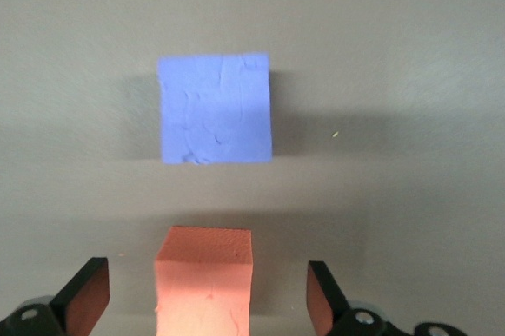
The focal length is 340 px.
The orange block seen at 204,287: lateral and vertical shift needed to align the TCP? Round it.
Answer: Left by 0.00 m / down by 0.02 m
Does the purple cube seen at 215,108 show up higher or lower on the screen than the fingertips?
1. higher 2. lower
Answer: 1
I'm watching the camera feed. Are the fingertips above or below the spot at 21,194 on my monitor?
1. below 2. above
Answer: 1
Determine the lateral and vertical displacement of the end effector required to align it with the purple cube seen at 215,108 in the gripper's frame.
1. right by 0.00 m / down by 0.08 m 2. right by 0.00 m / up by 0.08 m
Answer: 2
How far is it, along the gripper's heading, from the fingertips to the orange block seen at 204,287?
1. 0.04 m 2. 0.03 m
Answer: 2
